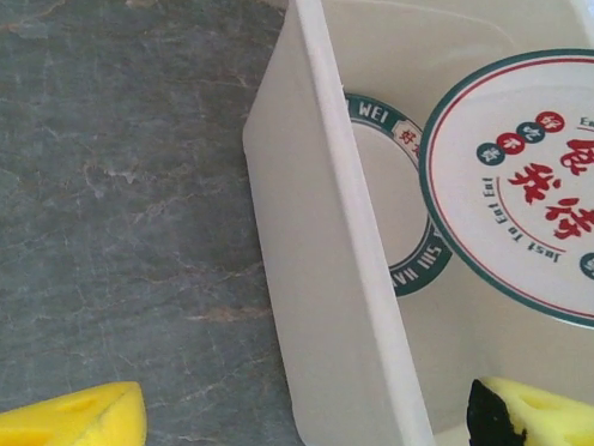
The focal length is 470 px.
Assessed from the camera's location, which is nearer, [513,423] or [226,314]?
[513,423]

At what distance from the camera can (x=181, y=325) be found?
33.1 cm

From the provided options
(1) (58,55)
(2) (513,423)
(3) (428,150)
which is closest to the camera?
(2) (513,423)

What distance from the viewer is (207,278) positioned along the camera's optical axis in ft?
1.147

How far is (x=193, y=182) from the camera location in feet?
1.218

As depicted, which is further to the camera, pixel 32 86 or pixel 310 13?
pixel 32 86

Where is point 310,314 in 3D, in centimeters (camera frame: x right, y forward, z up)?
(0.8, 28.3, -5.5)

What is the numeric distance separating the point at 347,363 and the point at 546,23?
0.285m

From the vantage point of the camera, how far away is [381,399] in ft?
0.602

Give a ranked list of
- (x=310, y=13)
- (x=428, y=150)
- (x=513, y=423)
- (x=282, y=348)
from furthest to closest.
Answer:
1. (x=282, y=348)
2. (x=428, y=150)
3. (x=310, y=13)
4. (x=513, y=423)

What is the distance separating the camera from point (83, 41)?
378mm

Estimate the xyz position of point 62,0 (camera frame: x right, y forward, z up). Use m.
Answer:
(-0.191, 0.384, 0.181)

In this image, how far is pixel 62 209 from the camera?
32.9cm

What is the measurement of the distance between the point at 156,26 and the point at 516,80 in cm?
29.5

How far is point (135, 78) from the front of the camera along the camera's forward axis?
384 mm

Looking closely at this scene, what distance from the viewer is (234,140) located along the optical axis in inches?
15.65

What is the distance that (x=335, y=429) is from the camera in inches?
10.54

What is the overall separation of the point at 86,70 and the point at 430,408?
15.10 inches

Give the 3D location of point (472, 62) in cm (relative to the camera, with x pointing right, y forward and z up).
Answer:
(14.6, 39.0, 13.2)

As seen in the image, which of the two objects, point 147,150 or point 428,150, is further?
point 147,150

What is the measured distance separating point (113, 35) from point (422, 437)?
14.76 inches

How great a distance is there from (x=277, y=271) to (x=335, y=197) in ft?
0.461

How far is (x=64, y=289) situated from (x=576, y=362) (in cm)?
35.9
